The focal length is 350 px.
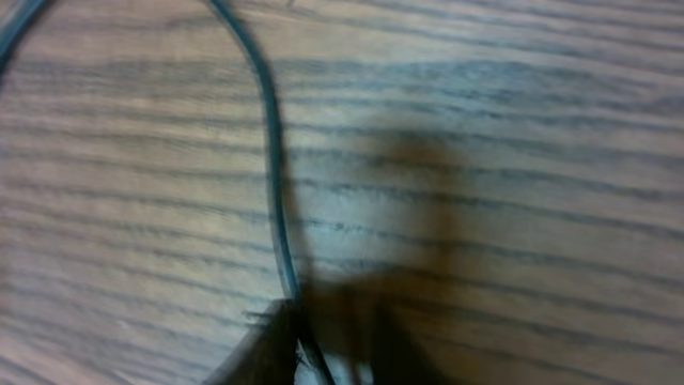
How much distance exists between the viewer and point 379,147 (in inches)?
3.77

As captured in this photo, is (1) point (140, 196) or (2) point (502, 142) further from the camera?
(1) point (140, 196)

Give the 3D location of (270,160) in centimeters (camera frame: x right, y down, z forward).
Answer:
(-2.0, -0.9, 10.2)

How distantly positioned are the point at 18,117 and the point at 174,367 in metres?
0.101

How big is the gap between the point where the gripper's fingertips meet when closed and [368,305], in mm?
10

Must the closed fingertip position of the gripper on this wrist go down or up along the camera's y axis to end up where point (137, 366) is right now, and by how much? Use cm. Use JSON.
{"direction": "down", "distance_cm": 2.3}

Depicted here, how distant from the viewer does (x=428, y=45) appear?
92 mm

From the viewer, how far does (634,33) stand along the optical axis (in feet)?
0.273

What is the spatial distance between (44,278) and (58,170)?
0.125 feet

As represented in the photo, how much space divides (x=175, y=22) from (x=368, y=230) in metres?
0.086

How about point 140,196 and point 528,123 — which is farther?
point 140,196

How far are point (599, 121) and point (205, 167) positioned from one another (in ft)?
0.354

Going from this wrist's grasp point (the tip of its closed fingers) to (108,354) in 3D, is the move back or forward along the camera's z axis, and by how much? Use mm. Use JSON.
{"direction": "forward", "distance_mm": 21}

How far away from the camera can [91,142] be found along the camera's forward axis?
0.372ft

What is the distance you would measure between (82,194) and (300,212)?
76mm

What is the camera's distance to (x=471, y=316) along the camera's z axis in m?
0.093

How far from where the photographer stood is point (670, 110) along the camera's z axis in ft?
0.270

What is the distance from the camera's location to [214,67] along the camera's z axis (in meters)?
0.104

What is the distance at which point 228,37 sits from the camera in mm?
103

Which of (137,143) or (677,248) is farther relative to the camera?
(137,143)

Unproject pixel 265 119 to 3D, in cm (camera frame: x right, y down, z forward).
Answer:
(-2.1, -2.1, 10.2)

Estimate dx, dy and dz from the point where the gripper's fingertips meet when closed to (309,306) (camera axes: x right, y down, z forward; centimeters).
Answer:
(-0.8, -0.1, 0.7)

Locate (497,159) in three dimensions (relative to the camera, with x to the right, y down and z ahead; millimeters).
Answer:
(41, -8, 90)

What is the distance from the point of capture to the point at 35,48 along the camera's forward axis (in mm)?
116

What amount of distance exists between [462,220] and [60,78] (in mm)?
136
